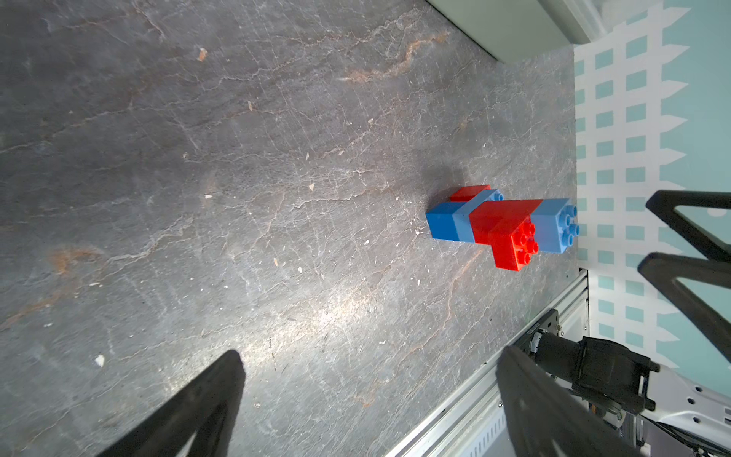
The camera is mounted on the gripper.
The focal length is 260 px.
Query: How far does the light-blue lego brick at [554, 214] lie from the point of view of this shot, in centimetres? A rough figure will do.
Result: 21 cm
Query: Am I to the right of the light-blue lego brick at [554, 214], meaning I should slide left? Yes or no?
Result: No
